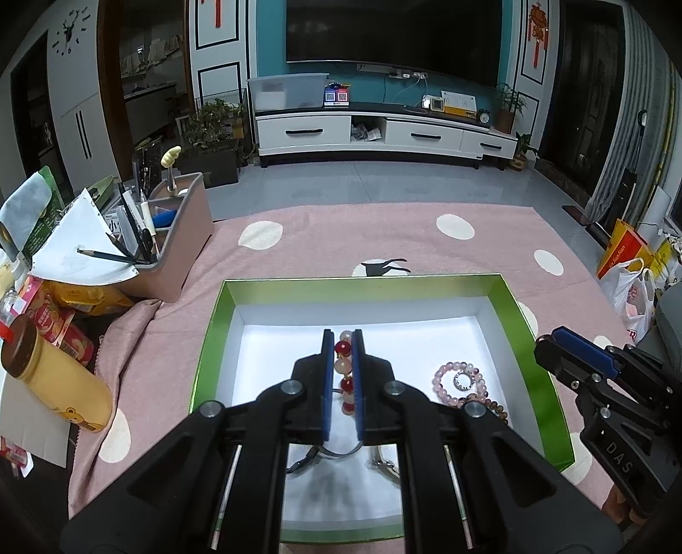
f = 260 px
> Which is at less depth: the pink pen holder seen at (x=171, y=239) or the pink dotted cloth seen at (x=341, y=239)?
The pink pen holder
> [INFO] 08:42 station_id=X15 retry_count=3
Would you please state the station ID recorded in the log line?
The station ID is X15.
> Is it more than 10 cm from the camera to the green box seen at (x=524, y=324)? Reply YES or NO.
YES
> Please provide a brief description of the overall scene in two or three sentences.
The photo shows a living room viewed from above a table covered with a pink cloth bearing white spots. A shallow box with a green rim and a white interior holds several pieces of jewellery, with a dark gripper positioned over it. In the background, a television hangs on a blue-green wall above a long white cabinet.
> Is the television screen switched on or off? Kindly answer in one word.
Off
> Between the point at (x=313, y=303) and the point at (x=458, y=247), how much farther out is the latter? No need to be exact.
14 cm
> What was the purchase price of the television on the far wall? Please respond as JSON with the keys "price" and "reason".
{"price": null, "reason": "The price of the television cannot be determined from the photo."}
